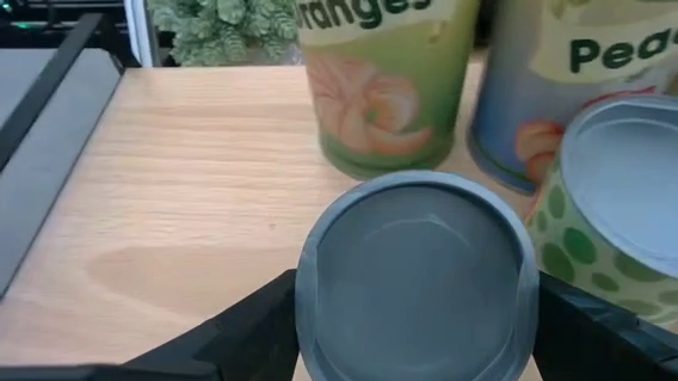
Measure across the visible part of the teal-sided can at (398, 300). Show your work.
Actual span: about 5.8 cm
Opposite edges: (295, 300), (537, 300)
Span in the image = 537 - 295 = 242 px
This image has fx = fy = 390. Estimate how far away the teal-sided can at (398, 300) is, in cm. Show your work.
Distance from the camera = focal length * actual span / span in the image = 390 * 5.8 / 242 = 9.3 cm
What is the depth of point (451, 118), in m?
0.164
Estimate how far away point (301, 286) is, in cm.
9.1
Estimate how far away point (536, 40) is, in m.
0.120
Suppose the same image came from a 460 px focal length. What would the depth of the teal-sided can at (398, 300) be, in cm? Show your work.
Distance from the camera = focal length * actual span / span in the image = 460 * 5.8 / 242 = 11.0 cm
